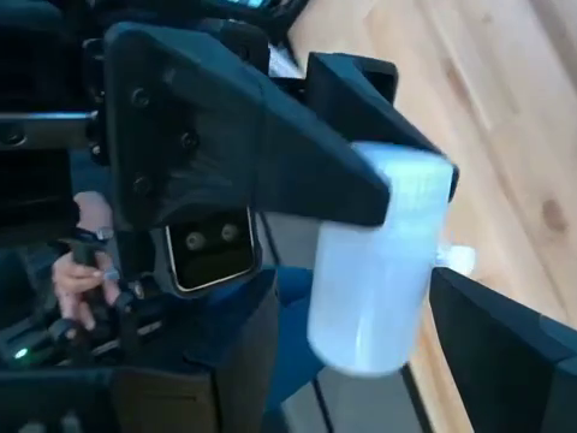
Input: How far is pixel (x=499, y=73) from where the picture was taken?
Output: 0.384 m.
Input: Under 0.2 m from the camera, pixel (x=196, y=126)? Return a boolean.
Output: True
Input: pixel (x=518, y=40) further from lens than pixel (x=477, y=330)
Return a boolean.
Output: True
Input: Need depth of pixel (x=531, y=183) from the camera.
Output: 0.368 m.
